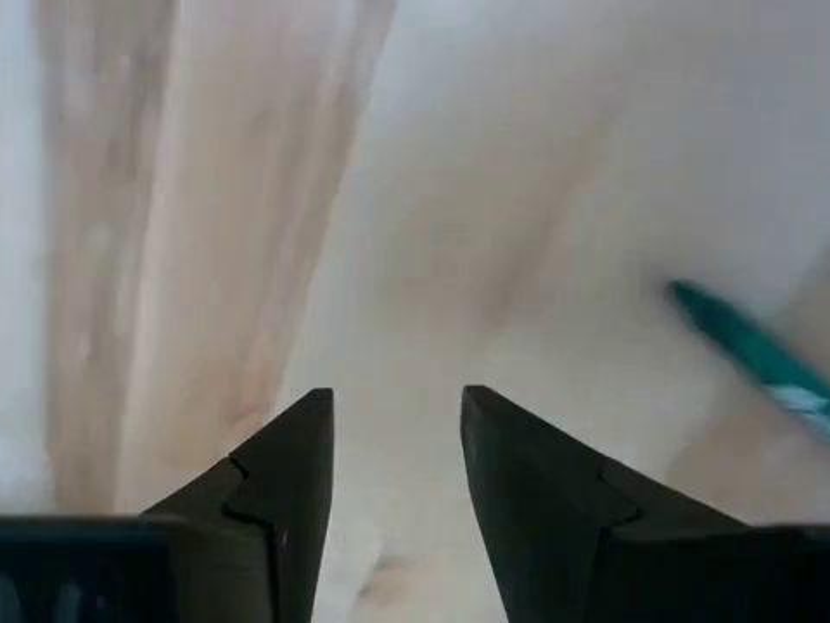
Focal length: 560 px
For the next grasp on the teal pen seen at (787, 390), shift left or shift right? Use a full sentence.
In the photo, the teal pen seen at (787, 390) is found to the right of the gripper.
